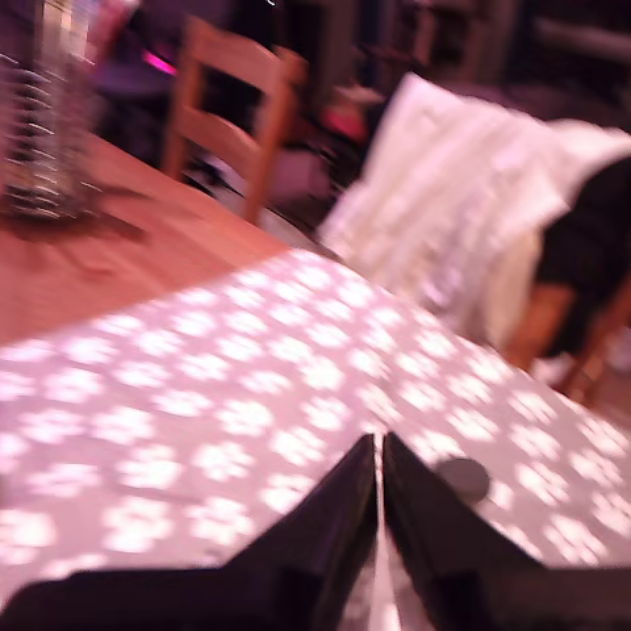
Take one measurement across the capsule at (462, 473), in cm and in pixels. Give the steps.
True size: about 2.9 cm
Endpoints: (448, 459), (485, 496)
Apparent size = sqrt((485 - 448)^2 + (496 - 459)^2) = 52 px
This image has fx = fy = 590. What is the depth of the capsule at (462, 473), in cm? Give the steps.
Distance from the camera = focal length * true size / apparent size = 590 * 2.9 / 52 = 32.9 cm
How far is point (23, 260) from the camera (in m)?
0.55
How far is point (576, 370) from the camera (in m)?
0.92
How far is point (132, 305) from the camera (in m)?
0.51
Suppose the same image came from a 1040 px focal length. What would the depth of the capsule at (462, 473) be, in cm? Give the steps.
Distance from the camera = focal length * true size / apparent size = 1040 * 2.9 / 52 = 58.0 cm
